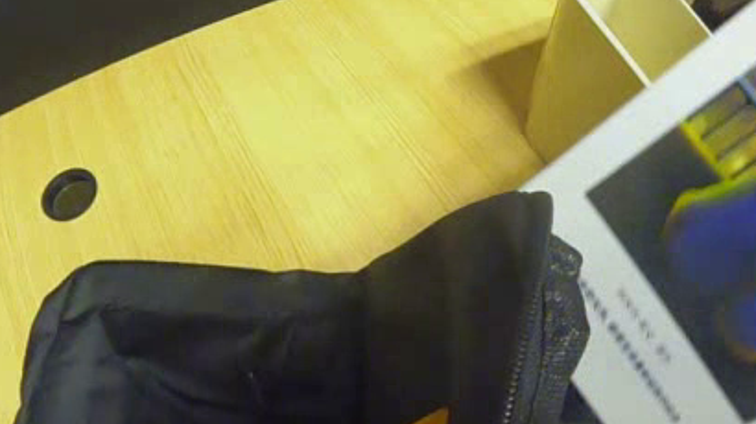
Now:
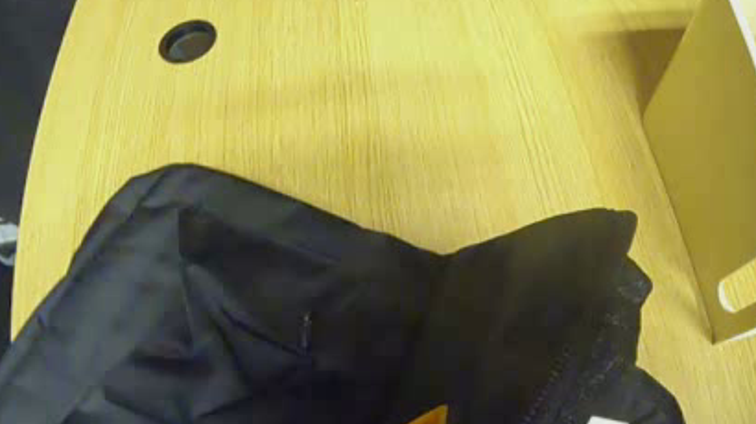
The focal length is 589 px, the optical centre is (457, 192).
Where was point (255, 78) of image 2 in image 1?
[154, 213]
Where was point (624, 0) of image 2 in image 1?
[467, 33]
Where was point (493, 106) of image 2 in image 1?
[396, 169]
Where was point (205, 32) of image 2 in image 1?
[82, 180]
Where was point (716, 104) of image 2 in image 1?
[611, 108]
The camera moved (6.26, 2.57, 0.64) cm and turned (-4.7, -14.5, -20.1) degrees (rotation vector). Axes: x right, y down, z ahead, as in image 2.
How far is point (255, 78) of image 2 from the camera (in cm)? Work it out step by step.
In image 1: (154, 213)
Lens distortion: too large to triangulate
Depth: about 51.4 cm
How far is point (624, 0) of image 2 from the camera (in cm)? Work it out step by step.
In image 1: (467, 33)
Lens distortion: too large to triangulate
Depth: about 57.5 cm
